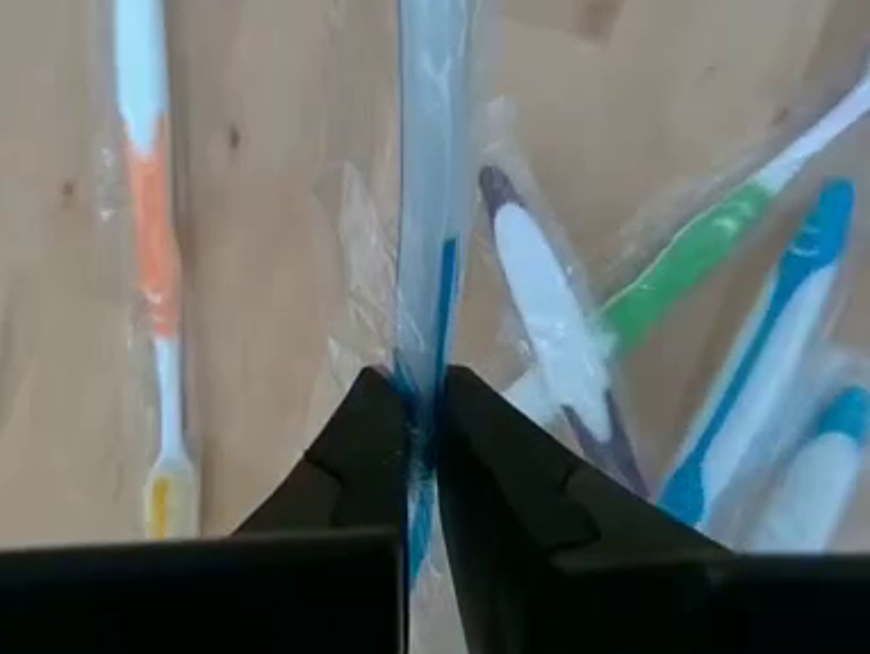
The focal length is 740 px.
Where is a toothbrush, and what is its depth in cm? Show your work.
Location: (784, 322)
Edges: (739, 338), (798, 368)
Apparent span = sqrt((798 - 739)^2 + (368 - 338)^2) = 66 px
Actual span ≈ 1.6 cm
Distance from the camera = focal length * actual span / apparent span = 740 * 1.6 / 66 = 17.9 cm
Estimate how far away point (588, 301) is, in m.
0.188
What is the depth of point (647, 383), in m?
0.189
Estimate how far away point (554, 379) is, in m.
0.190
